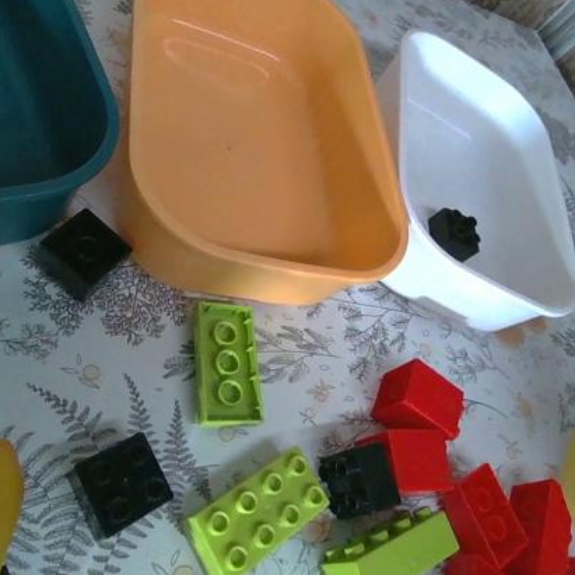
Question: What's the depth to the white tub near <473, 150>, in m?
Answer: It's about 0.516 m away.

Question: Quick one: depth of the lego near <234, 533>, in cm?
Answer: The depth is 23.5 cm.

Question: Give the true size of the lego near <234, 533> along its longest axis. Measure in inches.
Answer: I'd put the lego near <234, 533> at 2.5 in.

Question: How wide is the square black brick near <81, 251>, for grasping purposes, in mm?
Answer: It's about 36 mm across.

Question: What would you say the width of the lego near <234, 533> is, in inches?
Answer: Just about 1.2 in.

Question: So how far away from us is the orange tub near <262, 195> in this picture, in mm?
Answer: Somewhere near 359 mm.

